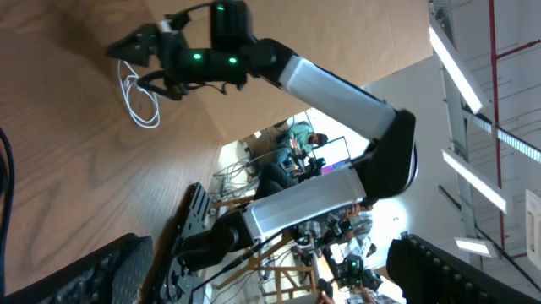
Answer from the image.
(1) Would you say the surface at 294,230 sits under 3 m away from the camera? Answer yes or no.
Solution: yes
(2) What distance is the surface at 270,80 from the camera at?
Solution: ~0.43 m
(3) which one is more distant the surface at 500,220 or the surface at 465,85
Solution: the surface at 500,220
(4) Please give distance of the surface at 270,80 from the surface at 465,85.
Solution: ~3.13 m
(5) I'd like the distance from the camera to the surface at 321,184.
Solution: ~0.43 m
(6) Using depth, how far is the surface at 321,184 from the surface at 294,230?
Solution: ~1.64 m
(7) If I'm looking through this camera, how far away is the surface at 507,28?
Solution: ~2.66 m
